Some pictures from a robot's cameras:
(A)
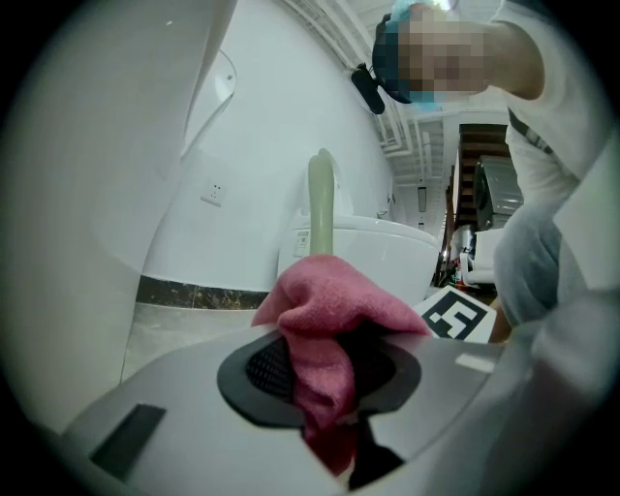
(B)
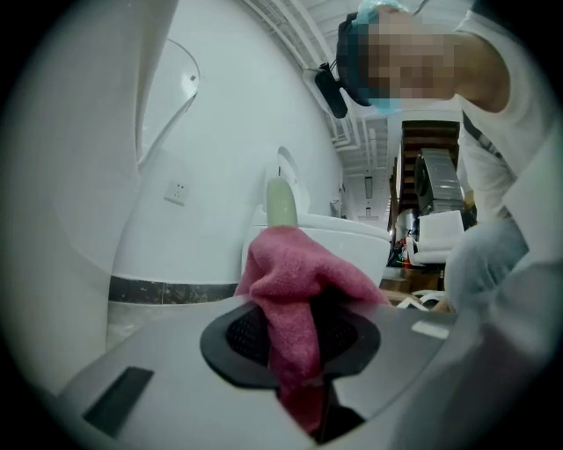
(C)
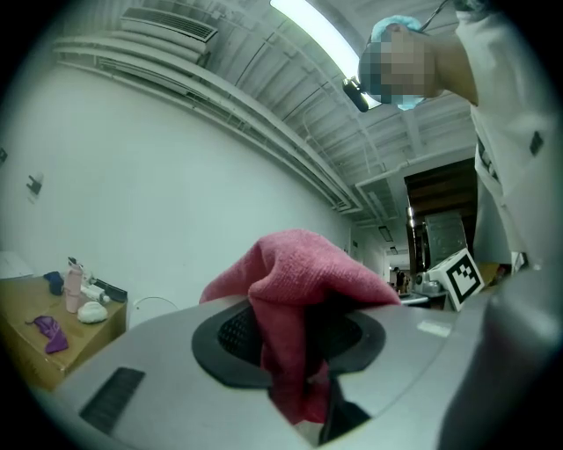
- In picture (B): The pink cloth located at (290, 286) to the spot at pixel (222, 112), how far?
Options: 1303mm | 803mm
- 803mm
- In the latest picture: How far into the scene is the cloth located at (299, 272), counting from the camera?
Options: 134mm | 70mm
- 70mm
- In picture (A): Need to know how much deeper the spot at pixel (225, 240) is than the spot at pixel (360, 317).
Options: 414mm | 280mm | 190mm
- 414mm
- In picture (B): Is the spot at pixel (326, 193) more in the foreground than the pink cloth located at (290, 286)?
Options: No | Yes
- No
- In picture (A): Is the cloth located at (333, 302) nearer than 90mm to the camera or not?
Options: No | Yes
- Yes
